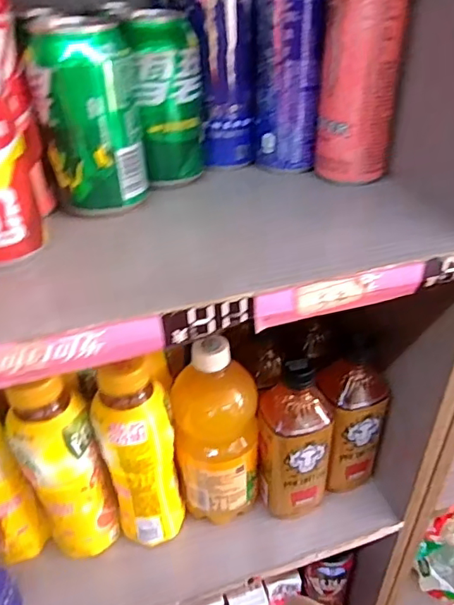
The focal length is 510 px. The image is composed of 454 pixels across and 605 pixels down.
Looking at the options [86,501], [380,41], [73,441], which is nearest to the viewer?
[380,41]

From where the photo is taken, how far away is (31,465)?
0.401 m

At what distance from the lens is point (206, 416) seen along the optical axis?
1.405ft

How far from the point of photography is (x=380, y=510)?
52.5 cm

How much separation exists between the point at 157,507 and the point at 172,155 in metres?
0.311

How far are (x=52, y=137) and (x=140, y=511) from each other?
322 mm

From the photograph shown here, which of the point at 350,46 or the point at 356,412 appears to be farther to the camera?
the point at 356,412

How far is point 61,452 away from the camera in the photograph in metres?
0.396

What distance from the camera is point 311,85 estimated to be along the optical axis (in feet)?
1.345

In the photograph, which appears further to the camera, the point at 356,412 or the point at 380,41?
the point at 356,412

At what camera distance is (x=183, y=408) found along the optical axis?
0.433 meters

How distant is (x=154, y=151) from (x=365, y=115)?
16.2cm

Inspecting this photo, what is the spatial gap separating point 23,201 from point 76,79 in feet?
0.288

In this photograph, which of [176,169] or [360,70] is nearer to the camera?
[360,70]

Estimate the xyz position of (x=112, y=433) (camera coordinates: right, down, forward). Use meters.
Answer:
(-0.089, 0.105, 0.396)

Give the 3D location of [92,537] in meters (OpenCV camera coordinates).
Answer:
(-0.125, 0.221, 0.464)

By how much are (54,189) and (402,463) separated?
39.5 cm

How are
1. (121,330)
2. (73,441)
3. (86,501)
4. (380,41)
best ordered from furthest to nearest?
(86,501), (73,441), (380,41), (121,330)

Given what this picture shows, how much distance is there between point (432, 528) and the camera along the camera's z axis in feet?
2.176

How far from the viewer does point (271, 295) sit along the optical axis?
0.291 m

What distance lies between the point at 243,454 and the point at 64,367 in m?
0.238

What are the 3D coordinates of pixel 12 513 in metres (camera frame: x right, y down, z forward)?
(-0.193, 0.193, 0.456)

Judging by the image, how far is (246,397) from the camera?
442mm
